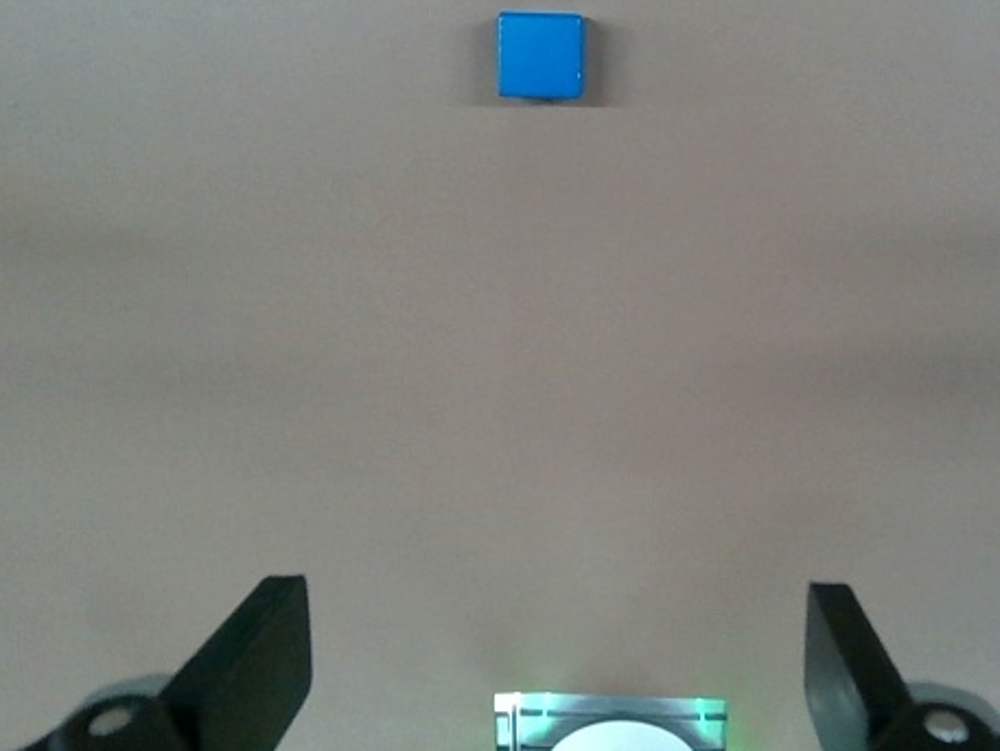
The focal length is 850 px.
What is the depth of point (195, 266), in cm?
60.4
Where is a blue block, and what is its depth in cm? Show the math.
Pixel: (537, 42)
Edges: (540, 12), (540, 99)
Size in pixels = 99 − 12 = 87 px
Real size ≈ 5.1 cm
Depth = focal length × real size / size in pixels = 850 × 5.1 / 87 = 49.8 cm
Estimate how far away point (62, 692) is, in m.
0.721
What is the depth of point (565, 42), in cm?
50.9
